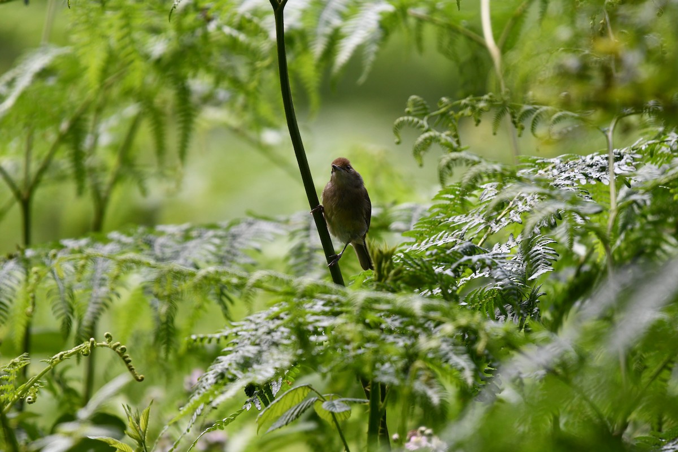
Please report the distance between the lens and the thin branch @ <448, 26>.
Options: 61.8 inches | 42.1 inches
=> 42.1 inches
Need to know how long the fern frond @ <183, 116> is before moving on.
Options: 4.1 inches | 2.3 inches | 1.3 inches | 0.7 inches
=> 4.1 inches
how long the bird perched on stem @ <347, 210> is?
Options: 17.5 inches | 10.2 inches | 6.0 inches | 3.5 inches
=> 6.0 inches
